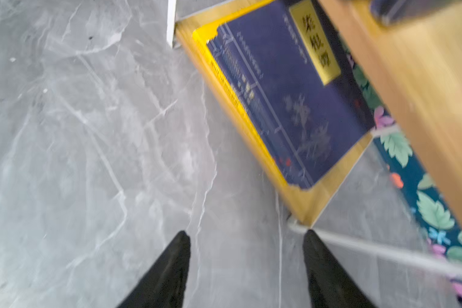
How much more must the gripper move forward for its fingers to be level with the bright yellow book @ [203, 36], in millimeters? 200 millimeters
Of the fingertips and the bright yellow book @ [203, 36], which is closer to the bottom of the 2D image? the fingertips
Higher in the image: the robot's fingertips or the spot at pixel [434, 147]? the spot at pixel [434, 147]
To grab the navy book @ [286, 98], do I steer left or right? right
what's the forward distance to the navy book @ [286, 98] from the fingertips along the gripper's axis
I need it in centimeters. 16.0 centimeters
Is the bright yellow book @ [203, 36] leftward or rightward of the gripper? left
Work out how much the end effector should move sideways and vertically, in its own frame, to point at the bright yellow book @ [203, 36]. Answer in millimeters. left: 45 millimeters and up: 64 millimeters
